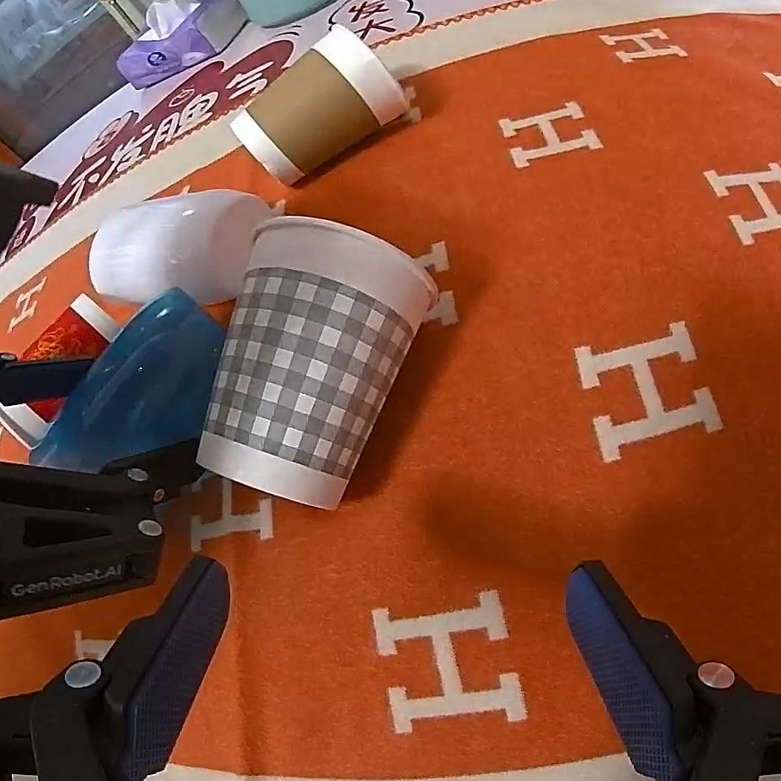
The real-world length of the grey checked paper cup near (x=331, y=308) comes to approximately 90 millimeters.
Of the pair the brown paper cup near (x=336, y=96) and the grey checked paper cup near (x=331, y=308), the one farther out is the brown paper cup.
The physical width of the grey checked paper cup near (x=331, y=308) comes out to 61 millimeters.
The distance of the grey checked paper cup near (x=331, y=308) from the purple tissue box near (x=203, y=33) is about 521 millimeters.
